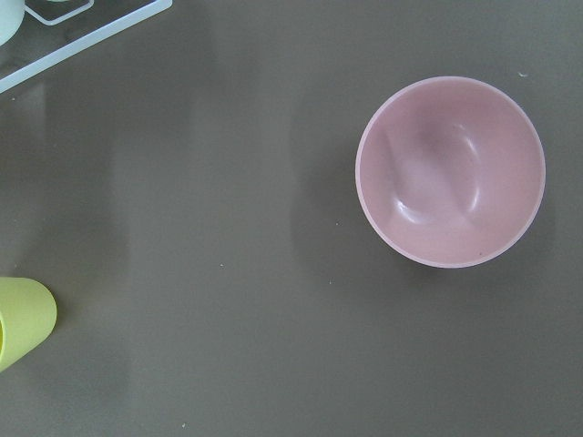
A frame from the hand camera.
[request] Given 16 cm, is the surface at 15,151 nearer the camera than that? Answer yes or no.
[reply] No.
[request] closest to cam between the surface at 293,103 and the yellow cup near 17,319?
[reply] The yellow cup near 17,319 is closer to the camera.
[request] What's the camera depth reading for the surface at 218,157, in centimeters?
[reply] Estimated at 34.9 cm.
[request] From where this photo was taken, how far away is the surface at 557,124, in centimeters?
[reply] About 35.5 cm.
